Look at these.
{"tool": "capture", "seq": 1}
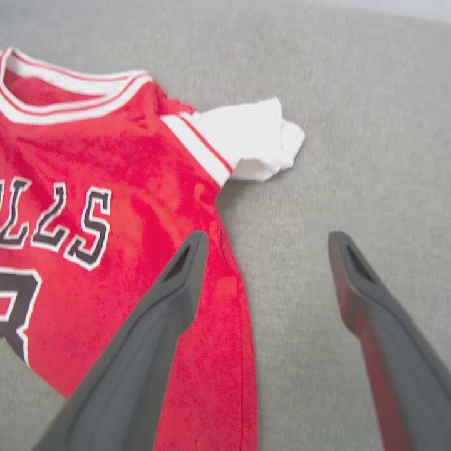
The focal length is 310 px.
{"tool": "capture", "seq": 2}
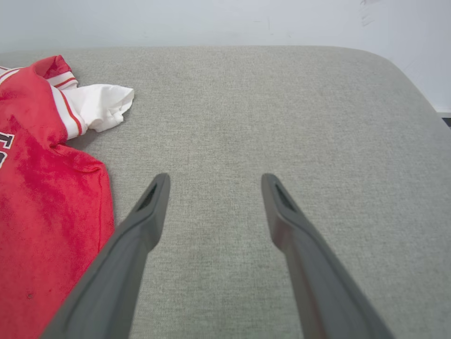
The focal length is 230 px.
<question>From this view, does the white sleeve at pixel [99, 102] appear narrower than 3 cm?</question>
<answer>Nope</answer>
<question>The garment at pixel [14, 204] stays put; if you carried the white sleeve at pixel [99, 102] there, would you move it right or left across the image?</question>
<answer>left</answer>
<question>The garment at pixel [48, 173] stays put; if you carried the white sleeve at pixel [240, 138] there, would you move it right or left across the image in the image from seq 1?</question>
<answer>left</answer>
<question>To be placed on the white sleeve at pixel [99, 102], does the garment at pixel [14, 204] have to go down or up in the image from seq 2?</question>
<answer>up</answer>
